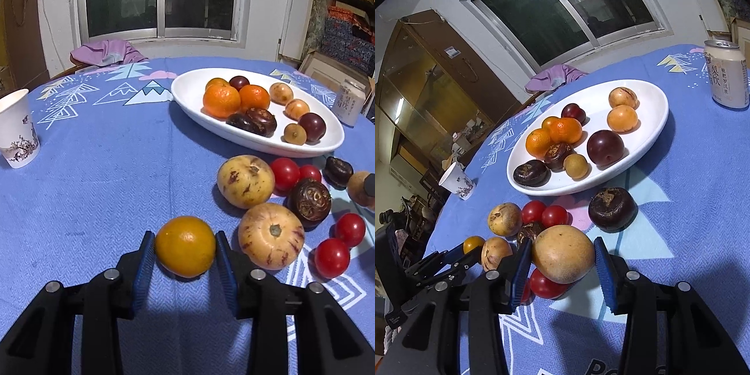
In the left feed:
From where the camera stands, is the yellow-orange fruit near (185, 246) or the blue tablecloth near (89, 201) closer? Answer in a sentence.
The nearer one is the yellow-orange fruit.
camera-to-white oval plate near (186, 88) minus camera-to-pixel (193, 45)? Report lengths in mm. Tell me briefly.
Roughly -817 mm.
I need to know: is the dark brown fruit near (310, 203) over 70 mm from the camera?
yes
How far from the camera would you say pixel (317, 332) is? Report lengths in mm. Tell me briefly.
About 42 mm from the camera.
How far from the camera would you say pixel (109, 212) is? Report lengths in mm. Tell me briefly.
150 mm or so.
